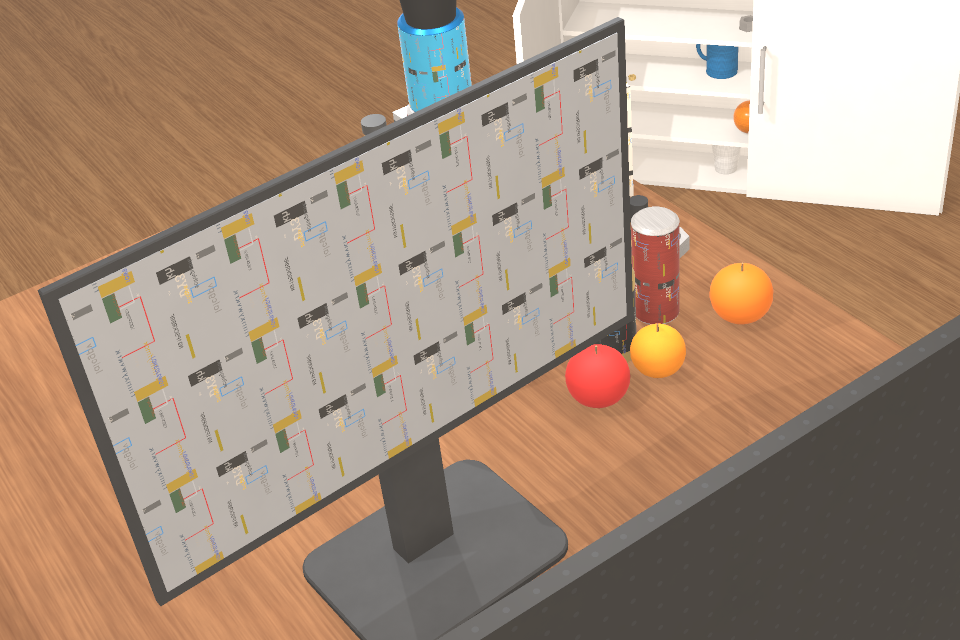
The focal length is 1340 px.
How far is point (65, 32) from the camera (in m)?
4.313
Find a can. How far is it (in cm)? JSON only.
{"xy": [434, 61], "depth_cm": 147.8}
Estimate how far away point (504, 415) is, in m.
1.449
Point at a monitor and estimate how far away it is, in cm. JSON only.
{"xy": [365, 343], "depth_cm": 109.9}
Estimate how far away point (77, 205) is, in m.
3.501
